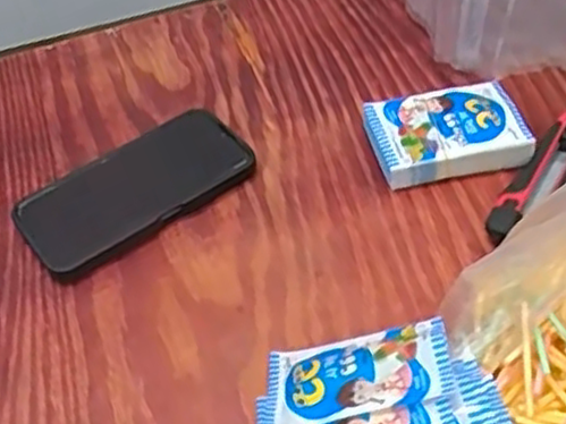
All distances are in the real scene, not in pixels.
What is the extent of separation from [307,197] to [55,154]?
0.200m

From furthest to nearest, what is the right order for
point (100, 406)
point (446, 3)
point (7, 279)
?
point (446, 3), point (7, 279), point (100, 406)

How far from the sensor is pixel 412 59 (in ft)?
2.182

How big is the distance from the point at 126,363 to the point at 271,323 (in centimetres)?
9.3

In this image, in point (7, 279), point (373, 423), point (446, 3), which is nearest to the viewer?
point (373, 423)

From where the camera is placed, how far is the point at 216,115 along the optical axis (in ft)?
2.019

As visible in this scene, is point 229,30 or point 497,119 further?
point 229,30

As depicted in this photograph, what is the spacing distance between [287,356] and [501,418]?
0.410 feet

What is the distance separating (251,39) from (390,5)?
0.432ft

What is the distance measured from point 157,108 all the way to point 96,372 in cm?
24.3

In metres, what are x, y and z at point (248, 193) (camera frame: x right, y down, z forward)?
(-0.025, -0.014, 0.571)

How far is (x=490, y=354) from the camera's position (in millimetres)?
455

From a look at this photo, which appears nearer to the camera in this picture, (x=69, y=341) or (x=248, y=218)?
(x=69, y=341)

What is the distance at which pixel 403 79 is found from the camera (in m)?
0.649

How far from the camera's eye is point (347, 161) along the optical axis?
1.921ft

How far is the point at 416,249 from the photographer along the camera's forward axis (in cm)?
53.2

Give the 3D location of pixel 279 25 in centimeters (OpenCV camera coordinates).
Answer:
(-0.3, -16.6, 70.3)

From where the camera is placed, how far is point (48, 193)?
562mm

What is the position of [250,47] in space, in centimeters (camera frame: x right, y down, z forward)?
(-2.8, -14.3, 68.2)

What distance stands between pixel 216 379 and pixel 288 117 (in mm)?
233

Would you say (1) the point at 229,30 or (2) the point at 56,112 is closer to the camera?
(2) the point at 56,112

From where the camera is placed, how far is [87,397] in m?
0.470

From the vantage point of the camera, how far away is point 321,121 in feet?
2.003
